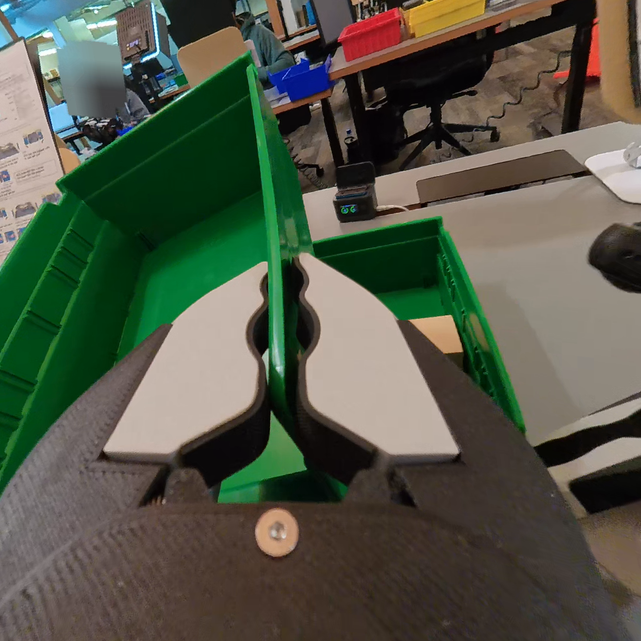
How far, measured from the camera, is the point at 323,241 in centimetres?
47.8

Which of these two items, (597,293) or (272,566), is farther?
(597,293)

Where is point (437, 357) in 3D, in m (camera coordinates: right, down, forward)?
(0.026, 0.008, 0.087)

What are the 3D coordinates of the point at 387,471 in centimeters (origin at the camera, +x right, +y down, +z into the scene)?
(1.1, 2.5, 6.6)

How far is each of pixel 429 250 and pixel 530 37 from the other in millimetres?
1659

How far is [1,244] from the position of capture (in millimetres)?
783

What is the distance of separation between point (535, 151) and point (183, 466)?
84.4 cm

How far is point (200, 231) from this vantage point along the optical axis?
324 millimetres

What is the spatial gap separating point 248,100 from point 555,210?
0.503 m

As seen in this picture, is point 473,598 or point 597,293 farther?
point 597,293

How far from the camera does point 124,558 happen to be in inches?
1.90

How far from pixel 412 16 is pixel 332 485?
1.937 m

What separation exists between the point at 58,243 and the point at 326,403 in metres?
0.298

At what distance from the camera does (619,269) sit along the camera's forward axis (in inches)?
7.38

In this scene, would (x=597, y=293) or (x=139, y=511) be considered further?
(x=597, y=293)

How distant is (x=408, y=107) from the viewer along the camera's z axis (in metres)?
2.153

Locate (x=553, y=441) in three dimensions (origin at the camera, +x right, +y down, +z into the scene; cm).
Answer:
(15.0, 7.6, 26.3)

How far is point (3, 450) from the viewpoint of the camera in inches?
7.67

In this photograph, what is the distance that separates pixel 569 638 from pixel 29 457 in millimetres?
82

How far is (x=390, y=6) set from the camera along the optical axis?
80.51 inches

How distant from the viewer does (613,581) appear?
0.278m
